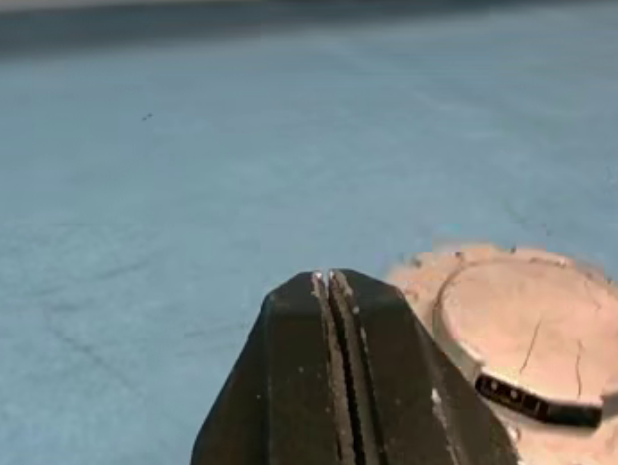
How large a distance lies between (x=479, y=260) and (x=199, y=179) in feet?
0.495

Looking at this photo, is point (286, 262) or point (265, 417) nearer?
point (265, 417)

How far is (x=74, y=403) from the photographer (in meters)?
0.204

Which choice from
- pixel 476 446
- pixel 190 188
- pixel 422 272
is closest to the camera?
pixel 476 446

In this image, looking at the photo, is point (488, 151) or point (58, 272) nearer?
point (58, 272)

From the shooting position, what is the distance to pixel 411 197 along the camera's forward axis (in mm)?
327

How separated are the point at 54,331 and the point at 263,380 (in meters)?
0.172

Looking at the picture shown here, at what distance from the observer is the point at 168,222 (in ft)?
0.932

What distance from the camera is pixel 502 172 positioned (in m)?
0.365

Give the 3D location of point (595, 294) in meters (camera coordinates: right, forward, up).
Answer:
(0.077, 0.196, -0.016)

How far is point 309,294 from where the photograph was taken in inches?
3.42

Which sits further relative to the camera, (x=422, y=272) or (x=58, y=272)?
(x=58, y=272)

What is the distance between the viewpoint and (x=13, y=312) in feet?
0.758

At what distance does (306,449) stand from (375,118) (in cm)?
35.1

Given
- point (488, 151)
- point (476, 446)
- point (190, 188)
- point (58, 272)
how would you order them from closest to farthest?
point (476, 446)
point (58, 272)
point (190, 188)
point (488, 151)

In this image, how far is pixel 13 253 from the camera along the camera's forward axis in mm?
256

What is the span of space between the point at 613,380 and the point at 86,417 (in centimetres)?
13.9

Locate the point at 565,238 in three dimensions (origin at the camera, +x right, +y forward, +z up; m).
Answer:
(0.110, 0.313, -0.002)

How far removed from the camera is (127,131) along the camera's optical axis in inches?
13.79

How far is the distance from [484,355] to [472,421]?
0.337ft

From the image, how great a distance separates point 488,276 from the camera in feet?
0.644

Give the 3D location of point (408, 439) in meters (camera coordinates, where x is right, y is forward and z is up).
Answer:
(0.009, 0.068, -0.019)
